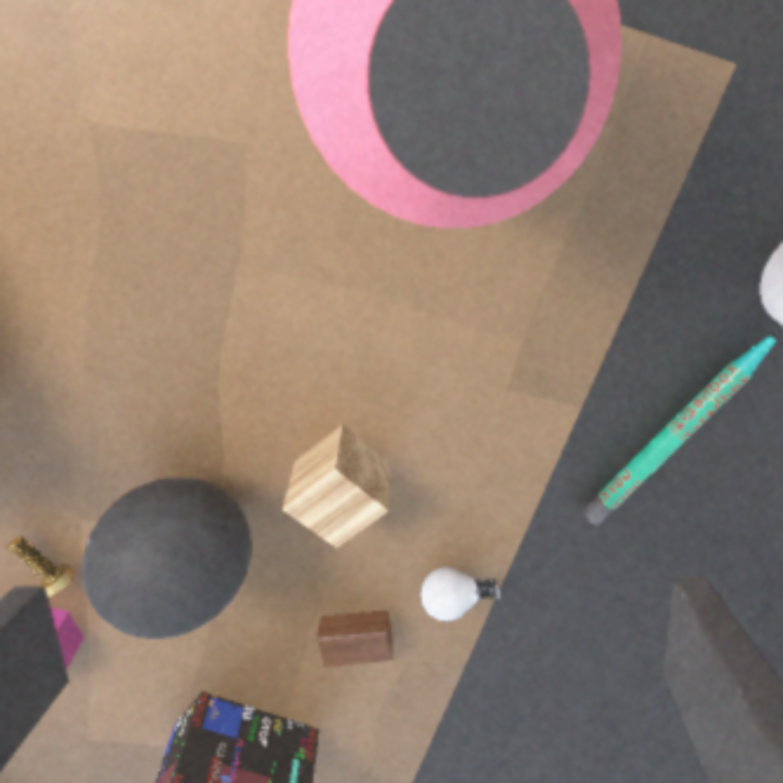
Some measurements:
from the fingertips, is the bottle under 12 centimeters away
Answer: yes
Please say distance from gripper finger tip until the ball. (Unit: cm)
Answer: 17.0
Q: lateral offset of the block located at column 338, row 487 from the end effector's fingertips. (Unit: cm) Count left as positive.
Answer: 3.3
quick one: wrist camera frame, up or down for the fingers to point at the block located at column 354, row 637
Answer: down
